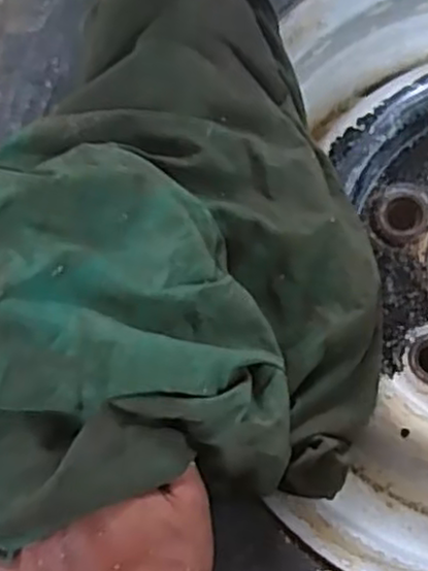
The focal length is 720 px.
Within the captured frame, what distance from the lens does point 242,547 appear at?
1.294 ft

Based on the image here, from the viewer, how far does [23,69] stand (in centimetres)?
46.9

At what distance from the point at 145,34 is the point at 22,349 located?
20.9 centimetres

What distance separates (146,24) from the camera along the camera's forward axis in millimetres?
450

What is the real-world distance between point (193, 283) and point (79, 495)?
12.2 cm

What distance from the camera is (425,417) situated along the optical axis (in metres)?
0.427

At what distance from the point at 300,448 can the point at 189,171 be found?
0.172 m

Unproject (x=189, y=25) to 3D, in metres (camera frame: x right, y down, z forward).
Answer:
(-0.013, -0.155, 0.458)

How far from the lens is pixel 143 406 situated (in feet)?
1.193

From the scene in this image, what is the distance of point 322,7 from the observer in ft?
1.627

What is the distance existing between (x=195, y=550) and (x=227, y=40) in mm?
304

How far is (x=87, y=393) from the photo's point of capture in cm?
36.1

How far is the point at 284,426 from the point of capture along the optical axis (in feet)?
1.236

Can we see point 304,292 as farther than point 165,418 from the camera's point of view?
Yes

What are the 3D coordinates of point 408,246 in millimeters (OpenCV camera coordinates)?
(128, -25, 468)

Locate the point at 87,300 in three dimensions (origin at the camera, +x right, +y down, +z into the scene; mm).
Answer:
(-63, 9, 370)

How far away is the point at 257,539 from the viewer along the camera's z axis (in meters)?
0.399

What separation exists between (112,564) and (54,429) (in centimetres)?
7.4

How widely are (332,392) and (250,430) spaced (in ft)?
0.231
